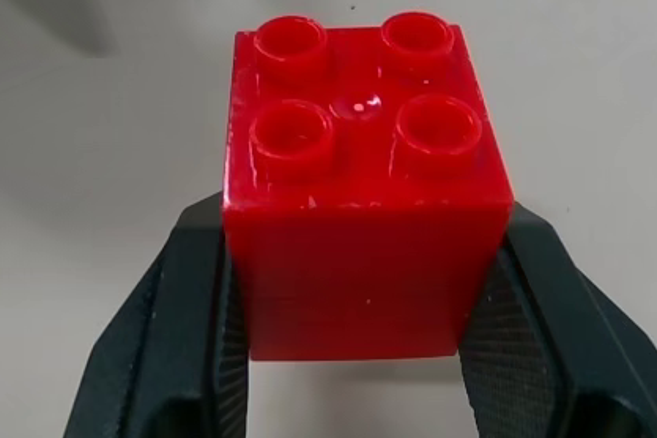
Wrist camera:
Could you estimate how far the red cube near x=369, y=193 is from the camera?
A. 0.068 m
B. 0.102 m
A

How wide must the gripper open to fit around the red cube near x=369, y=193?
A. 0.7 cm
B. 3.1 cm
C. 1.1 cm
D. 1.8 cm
B

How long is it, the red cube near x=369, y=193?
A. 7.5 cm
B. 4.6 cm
B

